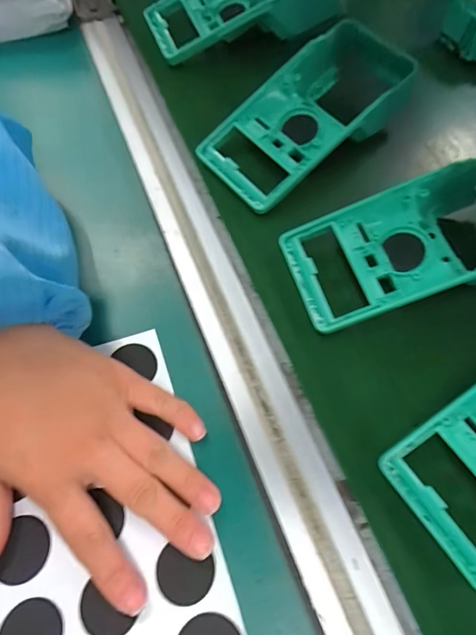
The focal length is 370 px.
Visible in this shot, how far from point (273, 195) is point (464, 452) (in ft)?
0.679

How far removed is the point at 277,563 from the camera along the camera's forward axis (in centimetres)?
19.0

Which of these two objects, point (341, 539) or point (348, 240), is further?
point (348, 240)

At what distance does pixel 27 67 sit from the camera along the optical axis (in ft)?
1.154

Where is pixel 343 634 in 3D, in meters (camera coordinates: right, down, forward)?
(0.052, 0.155, 0.179)

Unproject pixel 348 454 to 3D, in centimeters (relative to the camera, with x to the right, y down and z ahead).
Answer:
(6.7, 8.3, 22.3)

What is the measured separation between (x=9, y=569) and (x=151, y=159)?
0.281 m

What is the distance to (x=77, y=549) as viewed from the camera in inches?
6.73

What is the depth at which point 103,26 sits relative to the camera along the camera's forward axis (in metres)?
0.366

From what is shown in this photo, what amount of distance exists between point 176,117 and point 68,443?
377 millimetres

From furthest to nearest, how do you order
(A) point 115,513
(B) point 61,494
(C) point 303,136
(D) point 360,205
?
1. (C) point 303,136
2. (D) point 360,205
3. (A) point 115,513
4. (B) point 61,494

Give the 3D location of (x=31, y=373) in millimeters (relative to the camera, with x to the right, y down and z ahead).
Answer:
(-95, 25, 168)

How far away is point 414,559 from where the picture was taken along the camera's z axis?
20.3 centimetres

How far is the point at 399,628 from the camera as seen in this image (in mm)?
185

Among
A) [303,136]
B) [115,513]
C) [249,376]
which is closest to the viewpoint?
[115,513]

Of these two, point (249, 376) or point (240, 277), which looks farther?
point (240, 277)

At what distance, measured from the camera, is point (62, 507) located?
0.554 ft

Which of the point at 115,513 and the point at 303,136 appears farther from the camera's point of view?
the point at 303,136

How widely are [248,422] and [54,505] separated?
0.346 ft

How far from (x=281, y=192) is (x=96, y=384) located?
0.189m

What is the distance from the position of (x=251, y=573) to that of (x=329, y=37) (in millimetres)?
393

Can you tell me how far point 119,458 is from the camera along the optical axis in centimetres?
18.4

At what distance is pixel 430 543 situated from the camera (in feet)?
0.669
